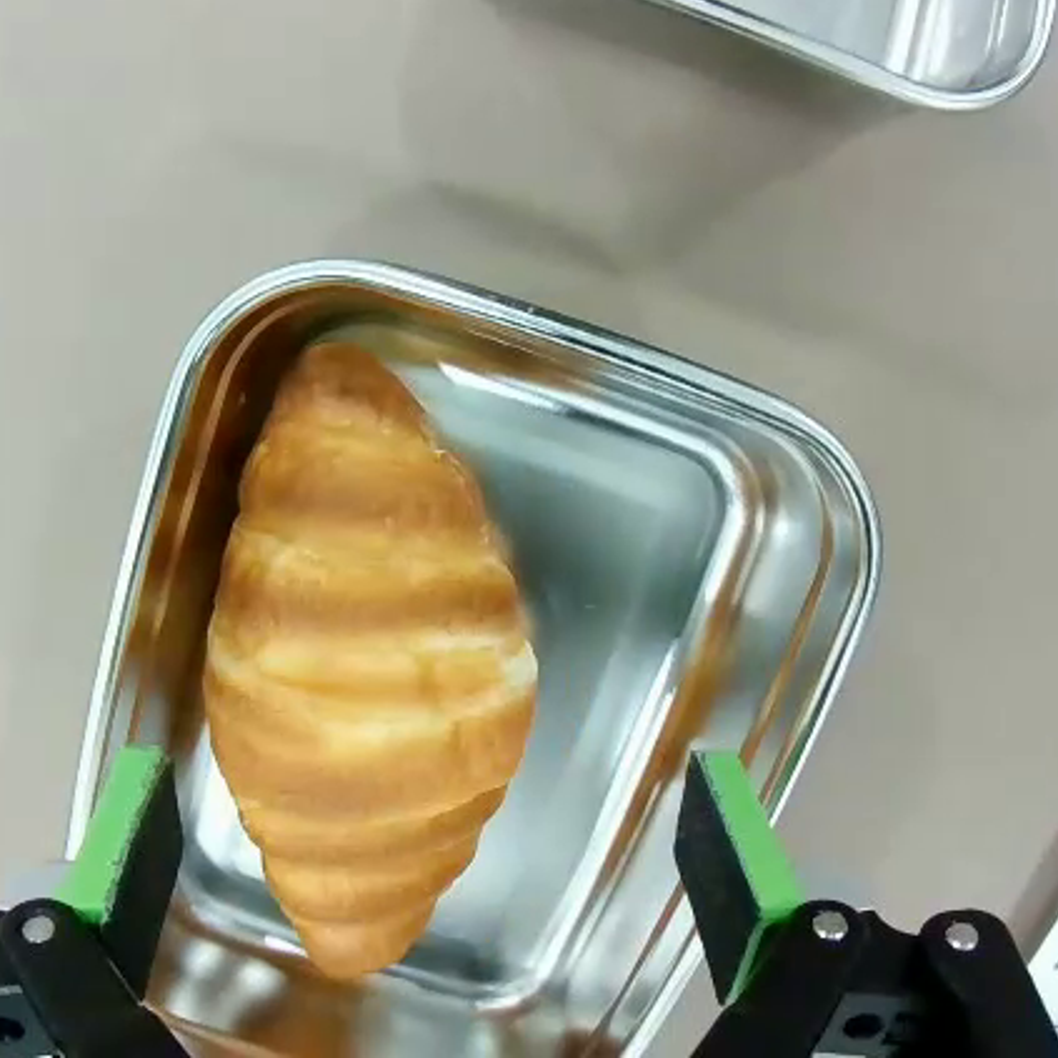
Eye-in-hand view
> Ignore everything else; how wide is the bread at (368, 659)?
2.7 inches.
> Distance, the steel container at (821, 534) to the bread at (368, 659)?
3.5 inches.
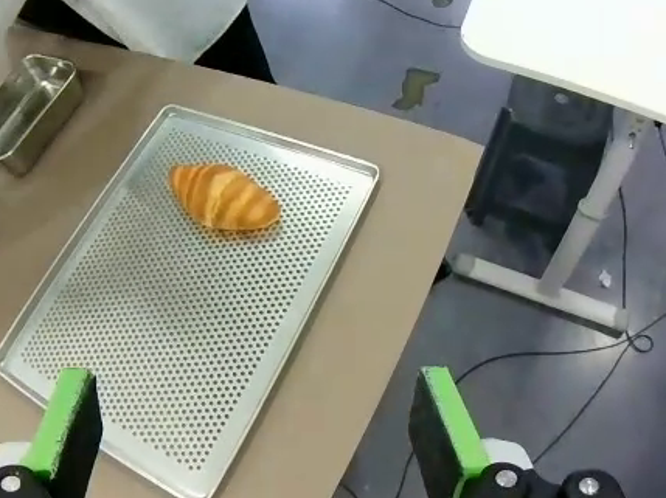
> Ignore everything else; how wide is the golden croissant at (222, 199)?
3.0 inches.
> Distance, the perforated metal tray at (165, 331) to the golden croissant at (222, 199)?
6.1 inches.
